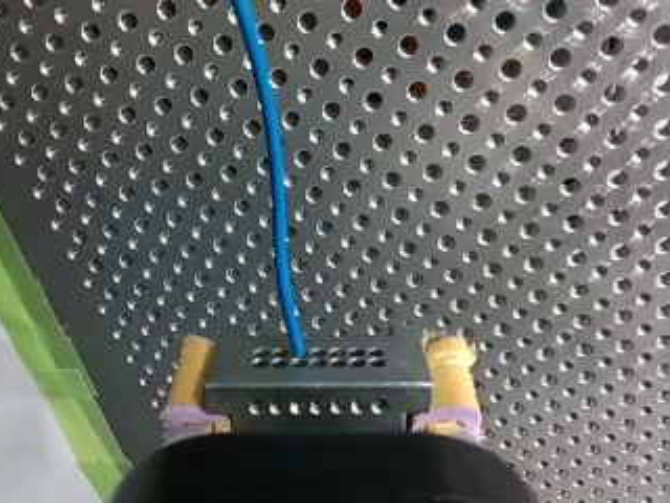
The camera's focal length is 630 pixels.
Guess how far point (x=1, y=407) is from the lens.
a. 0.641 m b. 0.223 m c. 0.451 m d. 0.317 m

c

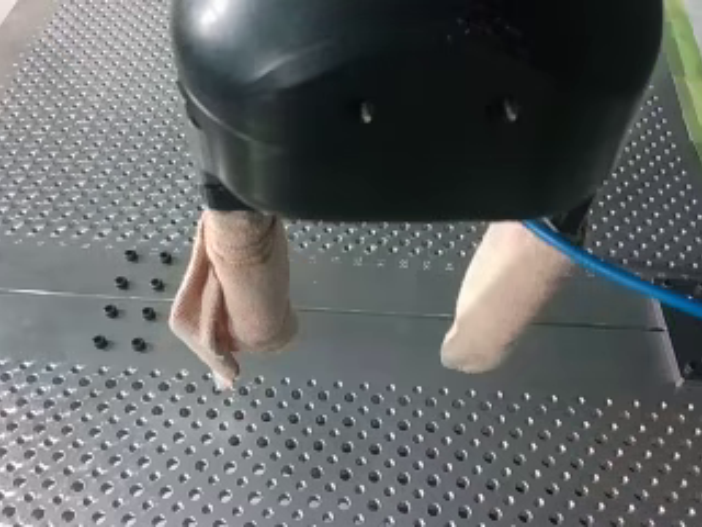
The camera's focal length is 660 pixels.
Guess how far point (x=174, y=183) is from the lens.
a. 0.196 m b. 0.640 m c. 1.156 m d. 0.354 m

b

